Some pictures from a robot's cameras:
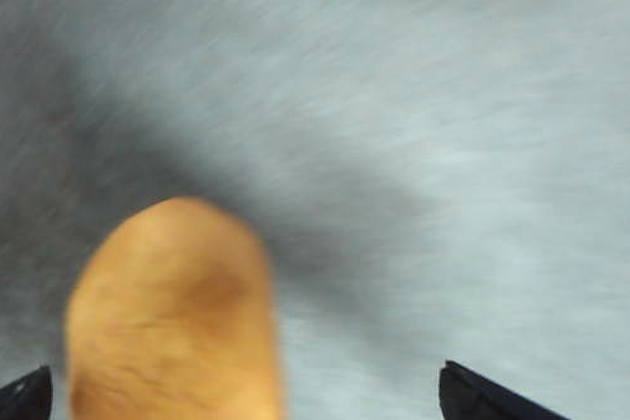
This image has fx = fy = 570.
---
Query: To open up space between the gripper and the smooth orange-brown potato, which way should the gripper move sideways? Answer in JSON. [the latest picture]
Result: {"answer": "right"}
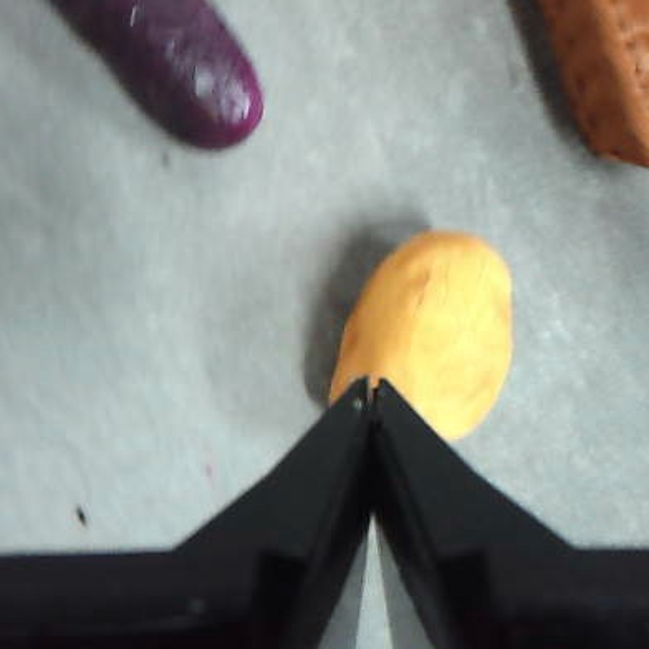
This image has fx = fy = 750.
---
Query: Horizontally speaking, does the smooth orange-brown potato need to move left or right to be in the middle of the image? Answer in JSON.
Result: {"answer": "left"}
